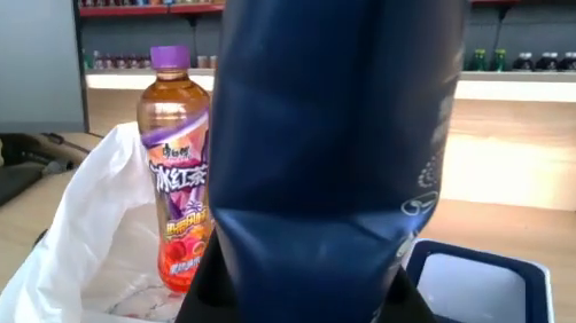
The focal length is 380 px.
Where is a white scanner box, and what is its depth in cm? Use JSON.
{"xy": [484, 290], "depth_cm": 26.6}
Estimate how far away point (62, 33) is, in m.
0.515
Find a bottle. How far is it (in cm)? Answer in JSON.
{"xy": [176, 101], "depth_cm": 29.9}
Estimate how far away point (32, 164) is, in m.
0.733
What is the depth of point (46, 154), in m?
0.731
